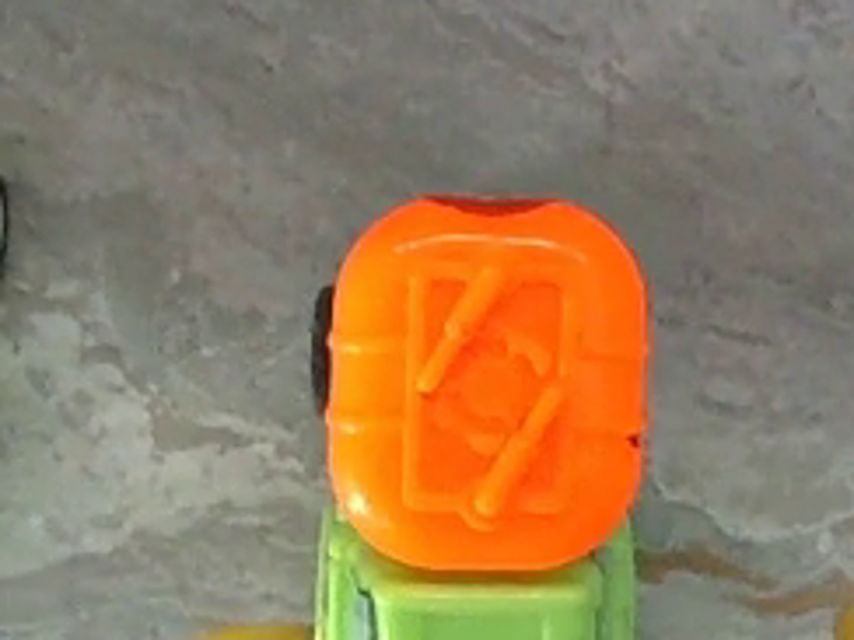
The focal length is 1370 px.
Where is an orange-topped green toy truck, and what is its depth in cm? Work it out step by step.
Position in the image: (481, 323)
Endpoints: (330, 456), (642, 456)
Apparent size = 642 - 330 = 312 px
Actual size ~ 2.4 cm
Depth = focal length * actual size / apparent size = 1370 * 2.4 / 312 = 10.5 cm
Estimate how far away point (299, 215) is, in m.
0.141
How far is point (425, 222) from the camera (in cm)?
10.7
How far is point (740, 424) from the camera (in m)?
0.139
